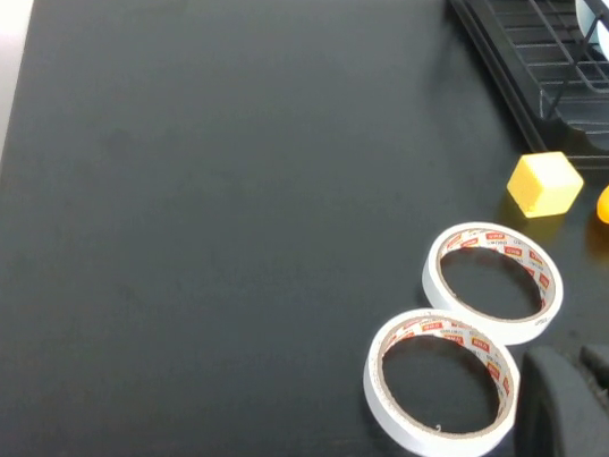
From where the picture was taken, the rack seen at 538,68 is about 67 centimeters away.
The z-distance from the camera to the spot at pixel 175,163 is 53 centimeters.
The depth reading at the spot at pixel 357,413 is 40 centimeters.
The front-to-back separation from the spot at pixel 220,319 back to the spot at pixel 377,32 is 26 centimeters.
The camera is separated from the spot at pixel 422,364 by 43 centimeters.
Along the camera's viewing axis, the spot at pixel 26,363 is 40 centimeters out.
